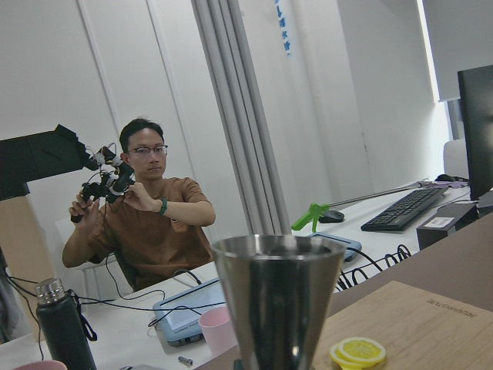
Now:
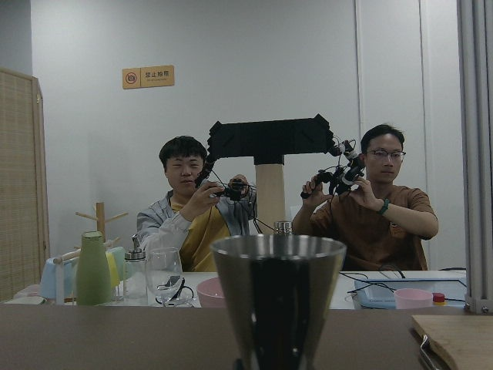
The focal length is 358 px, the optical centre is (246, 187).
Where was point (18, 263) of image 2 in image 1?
out of view
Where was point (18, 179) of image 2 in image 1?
out of view
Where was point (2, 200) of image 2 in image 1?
out of view
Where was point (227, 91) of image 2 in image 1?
[50, 85]
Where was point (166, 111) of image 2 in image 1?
out of view
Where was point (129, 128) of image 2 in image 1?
out of view
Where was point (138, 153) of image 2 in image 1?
out of view
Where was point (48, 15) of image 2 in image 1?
out of view
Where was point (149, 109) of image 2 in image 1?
out of view
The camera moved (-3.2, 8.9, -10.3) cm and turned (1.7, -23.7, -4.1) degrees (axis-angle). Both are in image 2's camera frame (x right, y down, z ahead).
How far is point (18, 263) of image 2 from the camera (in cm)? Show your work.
Same point in image 1: out of view, so can't triangulate
Depth by eye ≈ 181.2 cm
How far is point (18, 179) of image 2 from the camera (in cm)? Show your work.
Same point in image 1: out of view, so can't triangulate
Depth by eye ≈ 183.3 cm
